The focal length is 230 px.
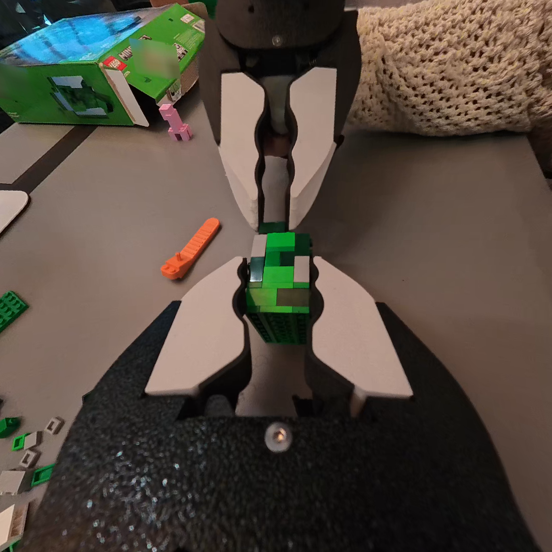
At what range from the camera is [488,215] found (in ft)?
0.646

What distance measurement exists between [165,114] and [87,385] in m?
0.307

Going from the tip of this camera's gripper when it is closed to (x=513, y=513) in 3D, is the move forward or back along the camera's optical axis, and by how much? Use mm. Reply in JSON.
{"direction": "back", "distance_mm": 101}

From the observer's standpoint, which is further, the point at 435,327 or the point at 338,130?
the point at 435,327

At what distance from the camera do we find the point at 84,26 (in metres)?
0.379

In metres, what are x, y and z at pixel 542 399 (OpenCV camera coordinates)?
(0.152, 0.071, 0.132)

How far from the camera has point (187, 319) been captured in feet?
0.277

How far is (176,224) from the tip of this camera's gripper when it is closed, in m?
0.148

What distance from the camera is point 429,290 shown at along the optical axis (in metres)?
0.172

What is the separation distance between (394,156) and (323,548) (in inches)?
11.70

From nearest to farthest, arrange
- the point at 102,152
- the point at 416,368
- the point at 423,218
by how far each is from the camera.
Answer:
1. the point at 416,368
2. the point at 423,218
3. the point at 102,152

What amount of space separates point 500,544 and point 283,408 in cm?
12.1

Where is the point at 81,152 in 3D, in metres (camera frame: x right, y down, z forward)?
(-0.281, -0.178, 0.335)

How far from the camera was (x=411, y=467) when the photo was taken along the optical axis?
0.148 feet

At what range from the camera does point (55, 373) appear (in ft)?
0.580

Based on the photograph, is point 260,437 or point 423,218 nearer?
point 260,437

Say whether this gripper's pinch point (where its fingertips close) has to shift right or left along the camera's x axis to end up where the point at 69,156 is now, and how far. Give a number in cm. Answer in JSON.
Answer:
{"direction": "left", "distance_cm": 29.9}

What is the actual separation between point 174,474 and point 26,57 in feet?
1.851

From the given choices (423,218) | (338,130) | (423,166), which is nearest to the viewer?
(338,130)

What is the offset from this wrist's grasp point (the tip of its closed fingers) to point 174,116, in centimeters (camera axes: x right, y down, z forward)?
(-13.0, -19.4, 15.1)

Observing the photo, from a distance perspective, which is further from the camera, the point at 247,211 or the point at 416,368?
the point at 247,211

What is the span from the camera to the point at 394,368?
0.223 feet

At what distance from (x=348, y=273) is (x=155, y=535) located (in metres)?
0.175

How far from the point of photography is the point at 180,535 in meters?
0.038

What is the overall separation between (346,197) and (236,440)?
225mm

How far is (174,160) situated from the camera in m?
0.297

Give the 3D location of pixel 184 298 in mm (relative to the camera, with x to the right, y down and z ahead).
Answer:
(-38, 9, 95)
